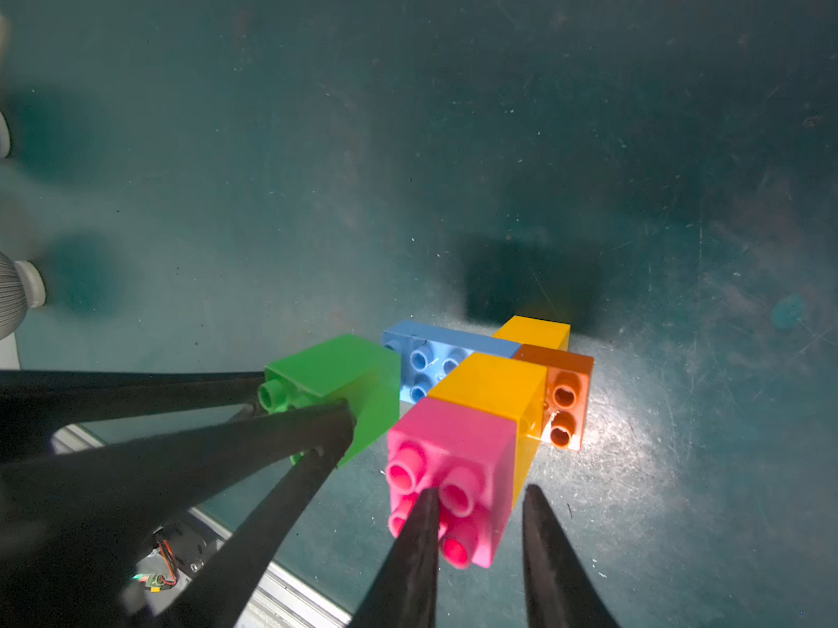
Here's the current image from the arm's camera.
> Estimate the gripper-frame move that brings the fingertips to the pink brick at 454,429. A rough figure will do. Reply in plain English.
Travel 0 cm left, 2 cm up and 1 cm forward.
